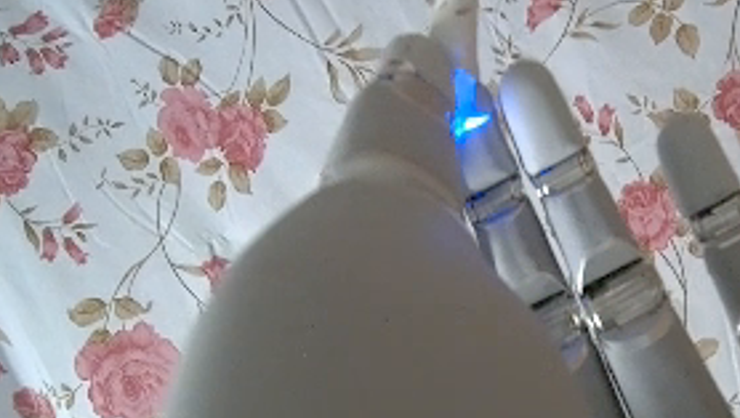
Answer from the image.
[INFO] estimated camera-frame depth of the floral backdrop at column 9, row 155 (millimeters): 620
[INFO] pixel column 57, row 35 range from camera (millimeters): 636
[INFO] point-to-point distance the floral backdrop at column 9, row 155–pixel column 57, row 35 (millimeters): 104
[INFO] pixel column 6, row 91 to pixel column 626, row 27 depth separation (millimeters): 148
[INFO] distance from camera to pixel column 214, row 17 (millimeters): 596
